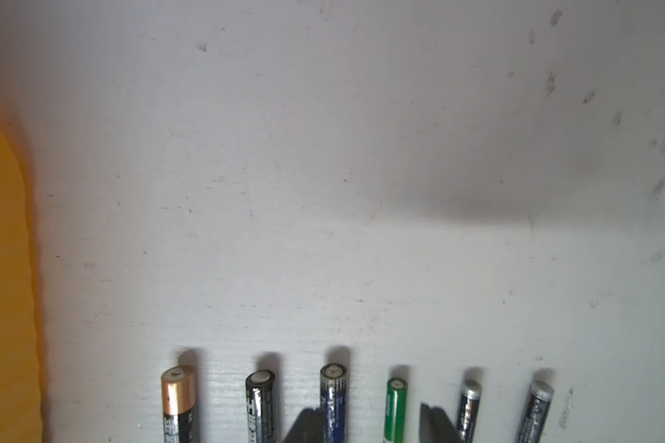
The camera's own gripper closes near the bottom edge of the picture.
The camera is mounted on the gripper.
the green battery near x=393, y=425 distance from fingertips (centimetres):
7.6
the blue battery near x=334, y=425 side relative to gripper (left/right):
left
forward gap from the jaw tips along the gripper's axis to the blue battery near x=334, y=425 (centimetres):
4.1
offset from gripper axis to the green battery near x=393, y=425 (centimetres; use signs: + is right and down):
[1.2, 6.1]
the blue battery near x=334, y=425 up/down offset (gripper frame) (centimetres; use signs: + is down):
5.8
